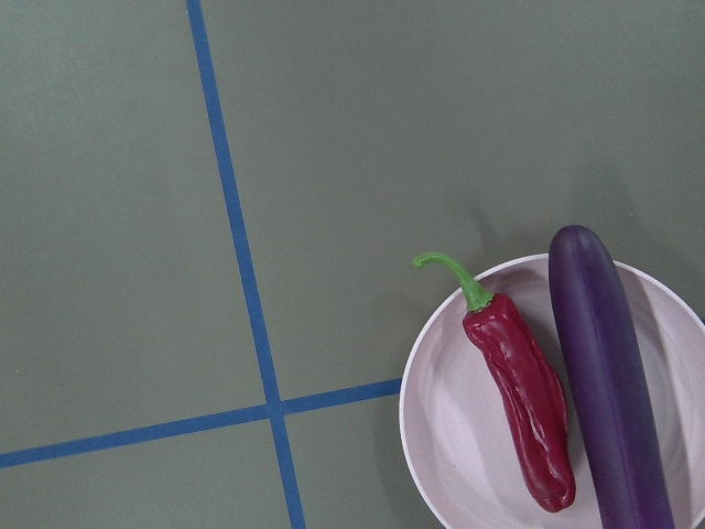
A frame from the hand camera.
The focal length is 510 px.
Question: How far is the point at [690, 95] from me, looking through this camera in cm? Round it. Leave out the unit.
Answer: 33

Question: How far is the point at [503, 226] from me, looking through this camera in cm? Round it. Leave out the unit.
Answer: 34

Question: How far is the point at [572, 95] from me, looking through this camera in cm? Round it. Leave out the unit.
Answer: 34

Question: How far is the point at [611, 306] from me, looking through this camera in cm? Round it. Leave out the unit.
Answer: 28

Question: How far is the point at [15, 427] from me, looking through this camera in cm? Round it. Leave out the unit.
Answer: 37

